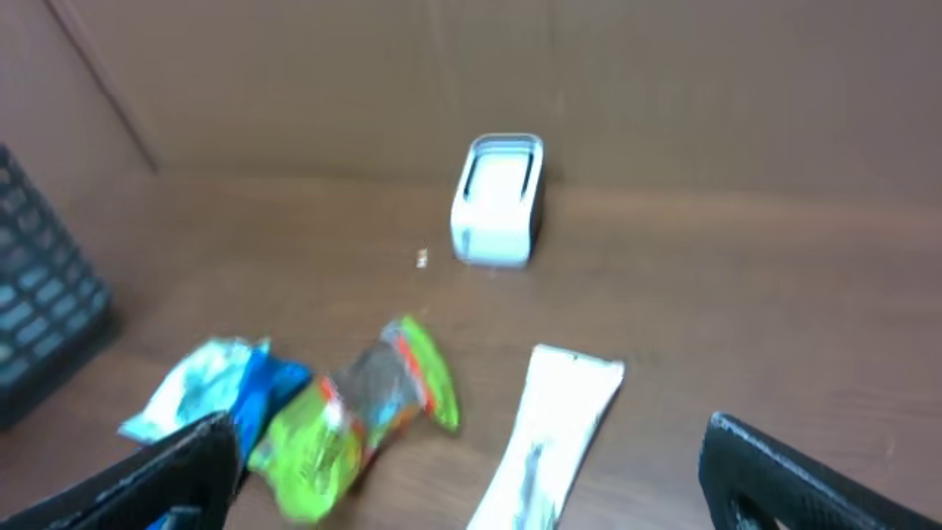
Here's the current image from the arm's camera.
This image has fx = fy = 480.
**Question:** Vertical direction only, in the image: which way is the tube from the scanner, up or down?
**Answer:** down

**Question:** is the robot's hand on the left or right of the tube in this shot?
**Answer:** left

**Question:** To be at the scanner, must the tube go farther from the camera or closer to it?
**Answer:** farther

